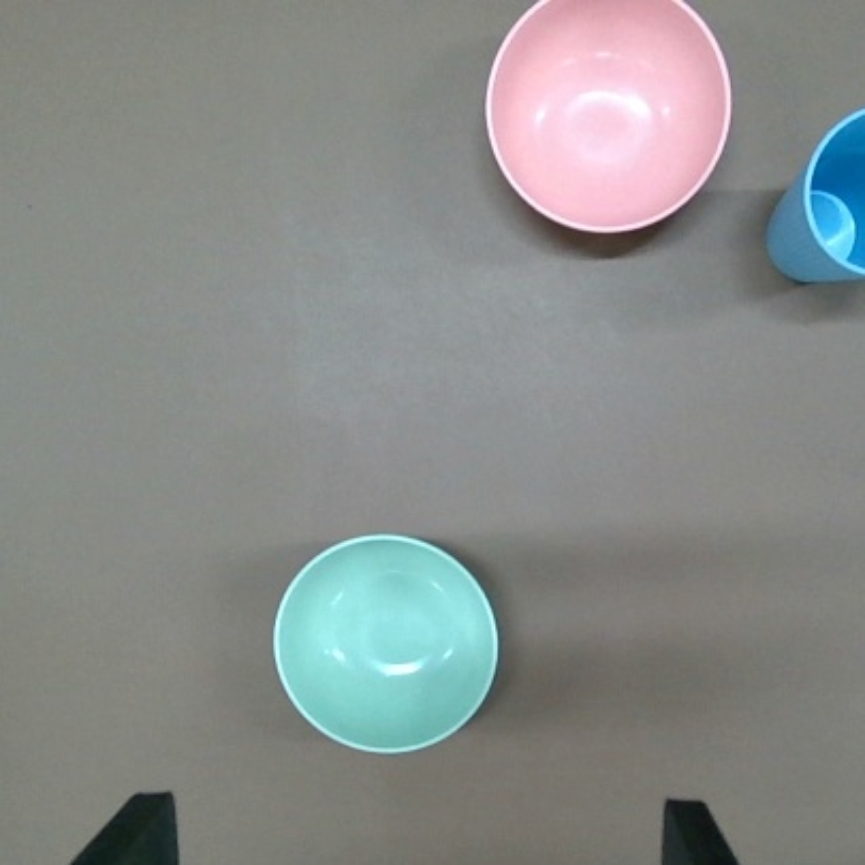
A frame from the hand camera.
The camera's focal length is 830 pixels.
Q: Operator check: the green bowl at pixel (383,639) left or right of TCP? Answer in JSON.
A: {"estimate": "left"}
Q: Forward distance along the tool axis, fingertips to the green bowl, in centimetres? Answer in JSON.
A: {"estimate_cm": 37.3}
